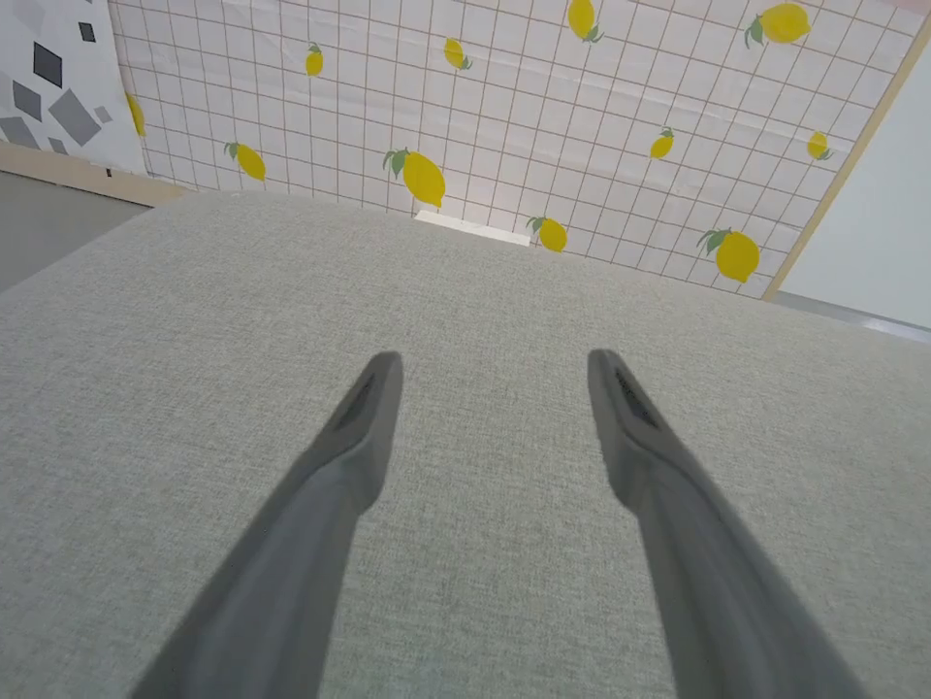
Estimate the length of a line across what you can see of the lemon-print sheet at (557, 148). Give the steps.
Actual size: about 124.3 cm
Endpoints: (144, 148), (852, 148)
Size in pixels = 852 - 144 = 708 px
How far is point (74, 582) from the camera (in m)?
0.14
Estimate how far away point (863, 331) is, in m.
0.37
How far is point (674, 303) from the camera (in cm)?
34.3
